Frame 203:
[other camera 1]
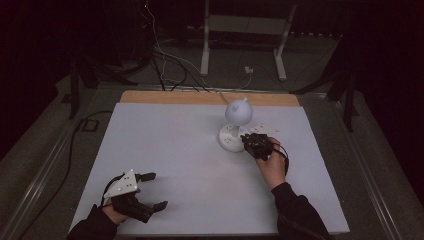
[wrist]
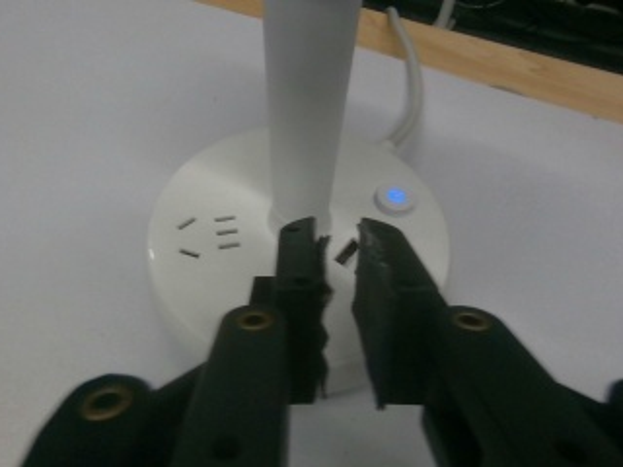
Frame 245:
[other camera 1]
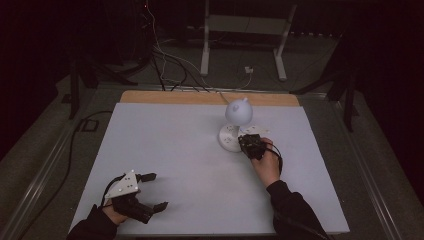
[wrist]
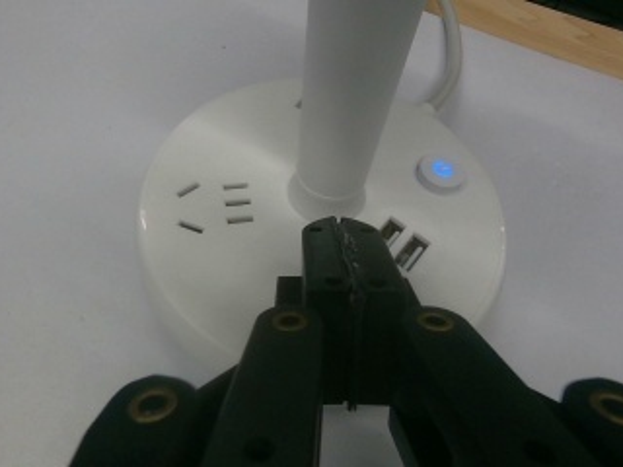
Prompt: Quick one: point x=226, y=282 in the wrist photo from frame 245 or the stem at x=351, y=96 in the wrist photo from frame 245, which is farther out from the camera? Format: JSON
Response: {"value": "point x=226, y=282 in the wrist photo from frame 245"}

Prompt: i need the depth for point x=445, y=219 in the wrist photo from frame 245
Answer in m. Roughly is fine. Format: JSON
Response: {"value_m": 0.13}

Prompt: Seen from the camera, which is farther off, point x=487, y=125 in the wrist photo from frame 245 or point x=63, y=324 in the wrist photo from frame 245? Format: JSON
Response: {"value": "point x=487, y=125 in the wrist photo from frame 245"}

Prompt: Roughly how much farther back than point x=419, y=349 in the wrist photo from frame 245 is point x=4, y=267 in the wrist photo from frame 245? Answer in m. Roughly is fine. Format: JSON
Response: {"value_m": 0.07}

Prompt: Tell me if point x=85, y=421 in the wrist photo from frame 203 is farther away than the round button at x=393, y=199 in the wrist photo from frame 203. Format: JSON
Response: {"value": false}

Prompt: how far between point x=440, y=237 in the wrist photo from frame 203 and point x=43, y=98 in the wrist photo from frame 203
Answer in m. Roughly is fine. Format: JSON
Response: {"value_m": 0.23}

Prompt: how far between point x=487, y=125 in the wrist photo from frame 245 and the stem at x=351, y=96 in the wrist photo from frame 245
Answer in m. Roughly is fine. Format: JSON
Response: {"value_m": 0.15}

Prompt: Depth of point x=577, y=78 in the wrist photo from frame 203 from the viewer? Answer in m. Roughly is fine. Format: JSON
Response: {"value_m": 0.33}

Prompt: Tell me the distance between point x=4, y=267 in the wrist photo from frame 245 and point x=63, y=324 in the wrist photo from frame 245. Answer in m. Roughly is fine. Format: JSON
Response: {"value_m": 0.03}

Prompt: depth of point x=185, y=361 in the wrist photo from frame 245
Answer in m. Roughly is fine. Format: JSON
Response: {"value_m": 0.13}

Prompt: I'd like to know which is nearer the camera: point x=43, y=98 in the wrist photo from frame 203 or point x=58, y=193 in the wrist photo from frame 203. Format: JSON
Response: {"value": "point x=58, y=193 in the wrist photo from frame 203"}

